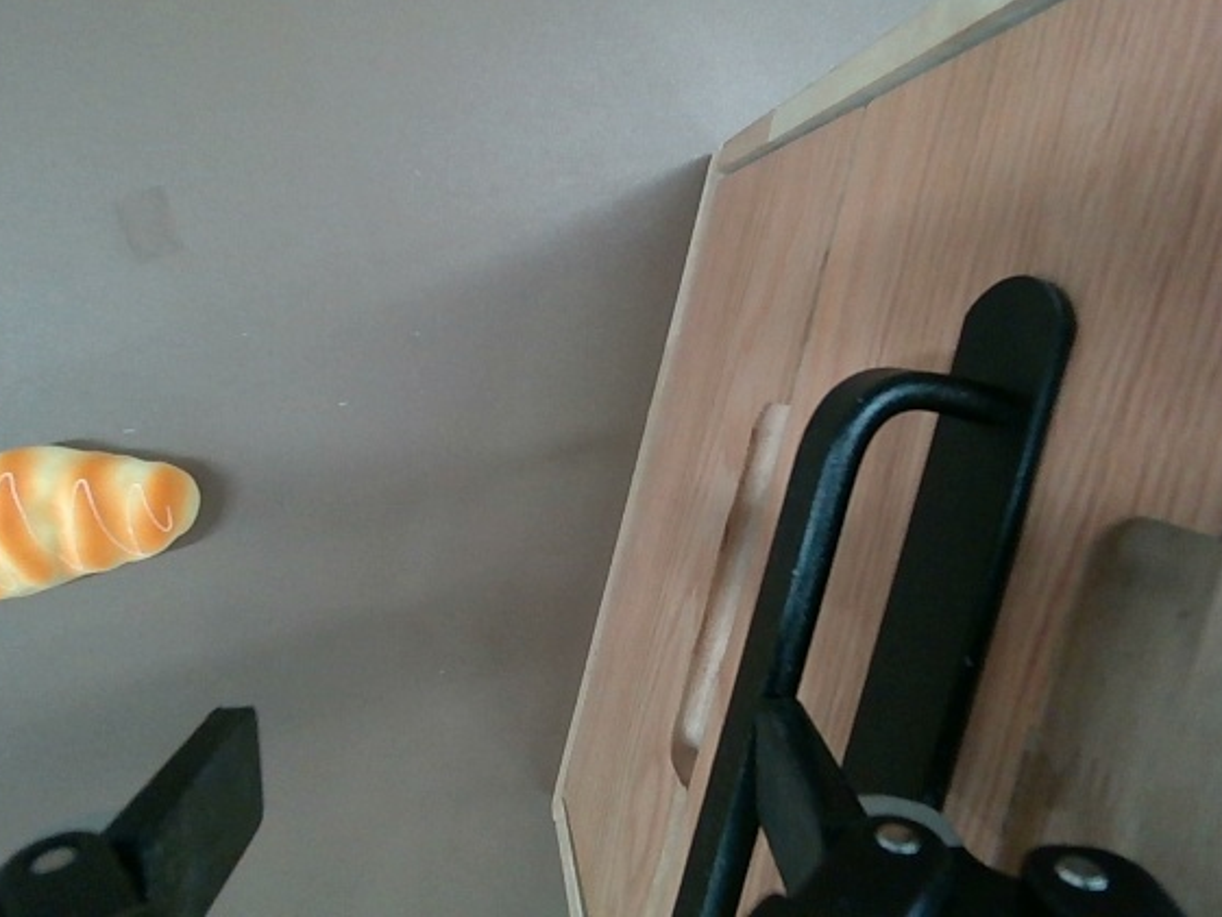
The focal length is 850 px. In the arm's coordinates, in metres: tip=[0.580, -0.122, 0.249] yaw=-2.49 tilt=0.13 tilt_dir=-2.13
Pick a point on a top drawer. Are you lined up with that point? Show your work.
Top drawer: at (909, 526)
Spot straight below the gripper: (478, 456)
Error right in the image ≈ 0.081 m
Error up in the image ≈ 0.027 m (measured in the arm's xy plane; from this camera angle, the point appears below the landing spot)
Image right, in the arm's axes = (cos(yaw), sin(yaw)) = (cos(-2.49), sin(-2.49)) = (-0.795, -0.606)
Image up, in the arm's axes = (-sin(yaw), cos(yaw)) = (0.606, -0.795)
Move = error right × image right + error up × image up = 0.081 × (-0.795, -0.606) + 0.027 × (0.606, -0.795) = (-0.048, -0.071) m
New position = tip + move = (0.580, -0.122) + (-0.048, -0.071) = (0.532, -0.193) m
Length of the move = √((-0.048)² + (-0.071)²) = 0.086 m
Lined up (within 0.02 m)? 0.086 ≥ 0.02, so no
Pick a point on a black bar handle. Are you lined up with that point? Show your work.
Black bar handle: at (796, 606)
Spot straight below the gripper: (478, 456)
Error right in the image ≈ 0.050 m
Error up in the image ≈ 0.019 m (measured in the arm's xy plane; from this camera angle, the point appears below the landing spot)
Image right, in the arm's axes = (cos(yaw), sin(yaw)) = (cos(-2.49), sin(-2.49)) = (-0.795, -0.606)
Image up, in the arm's axes = (-sin(yaw), cos(yaw)) = (0.606, -0.795)
Move = error right × image right + error up × image up = 0.050 × (-0.795, -0.606) + 0.019 × (0.606, -0.795) = (-0.028, -0.045) m
New position = tip + move = (0.580, -0.122) + (-0.028, -0.045) = (0.552, -0.167) m
Length of the move = √((-0.028)² + (-0.045)²) = 0.053 m
Lined up (within 0.02 m)? 0.053 ≥ 0.02, so no
